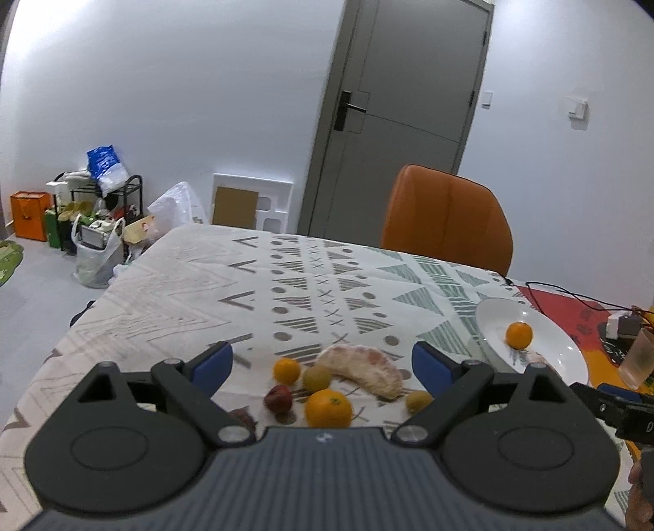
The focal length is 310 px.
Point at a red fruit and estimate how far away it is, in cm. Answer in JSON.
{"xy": [279, 398], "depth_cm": 22.9}
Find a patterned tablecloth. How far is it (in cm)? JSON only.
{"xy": [262, 294], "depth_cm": 37.5}
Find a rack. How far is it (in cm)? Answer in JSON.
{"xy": [125, 190], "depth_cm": 138.6}
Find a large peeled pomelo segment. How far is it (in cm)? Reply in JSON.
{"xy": [364, 368], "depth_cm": 28.6}
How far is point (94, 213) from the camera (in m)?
1.38
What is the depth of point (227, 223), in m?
1.67
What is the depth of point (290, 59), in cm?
132.8
